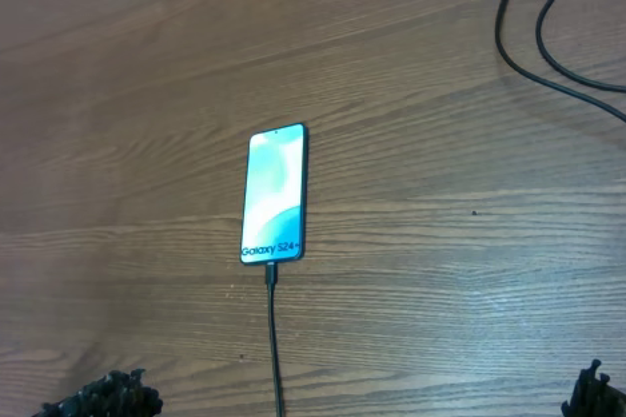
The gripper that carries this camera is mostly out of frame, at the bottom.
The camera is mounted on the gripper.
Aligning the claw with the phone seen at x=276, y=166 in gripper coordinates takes 9.6 cm left and 5.6 cm down.
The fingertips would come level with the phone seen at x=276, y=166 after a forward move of 40.0 cm.
